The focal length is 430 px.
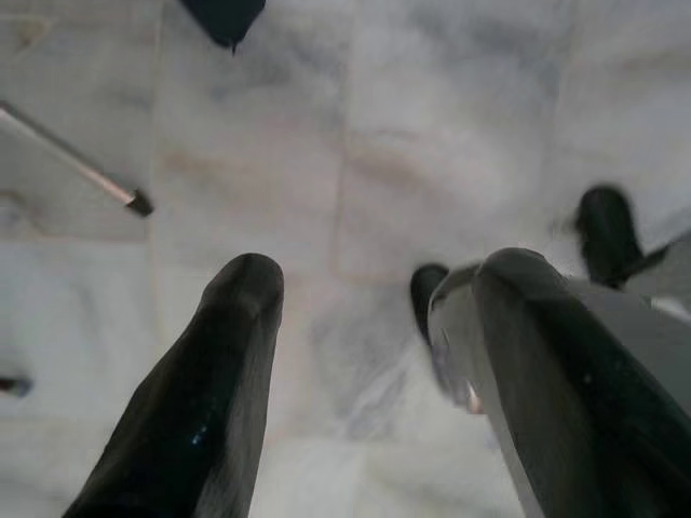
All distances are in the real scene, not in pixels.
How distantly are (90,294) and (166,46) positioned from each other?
0.352 metres

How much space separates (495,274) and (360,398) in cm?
54.2

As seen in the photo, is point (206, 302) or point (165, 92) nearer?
point (206, 302)

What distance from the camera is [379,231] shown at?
1.860ft

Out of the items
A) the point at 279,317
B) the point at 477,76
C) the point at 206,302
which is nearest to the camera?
the point at 206,302

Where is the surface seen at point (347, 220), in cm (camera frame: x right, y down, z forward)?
(0.0, -5.0, 56.9)

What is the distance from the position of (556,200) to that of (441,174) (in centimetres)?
14.7

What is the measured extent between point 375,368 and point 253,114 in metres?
0.376

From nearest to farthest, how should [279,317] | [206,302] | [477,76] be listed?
1. [206,302]
2. [279,317]
3. [477,76]

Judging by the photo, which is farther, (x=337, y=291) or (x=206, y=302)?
(x=337, y=291)

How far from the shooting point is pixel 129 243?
58.7cm

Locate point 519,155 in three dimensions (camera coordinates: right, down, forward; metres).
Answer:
(0.215, -0.129, 0.538)

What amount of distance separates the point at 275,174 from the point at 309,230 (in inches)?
3.38

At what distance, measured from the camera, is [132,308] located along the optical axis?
23.80 inches

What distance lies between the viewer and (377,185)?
559mm

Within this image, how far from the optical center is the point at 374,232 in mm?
568

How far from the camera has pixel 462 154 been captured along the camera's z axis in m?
0.545

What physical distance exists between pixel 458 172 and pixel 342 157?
14.9 centimetres

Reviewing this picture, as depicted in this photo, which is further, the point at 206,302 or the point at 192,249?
the point at 192,249

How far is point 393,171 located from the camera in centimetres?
55.6

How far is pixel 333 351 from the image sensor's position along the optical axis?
0.591m

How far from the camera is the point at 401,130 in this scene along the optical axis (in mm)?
548

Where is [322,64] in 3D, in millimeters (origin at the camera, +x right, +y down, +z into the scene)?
(-32, -248, 547)
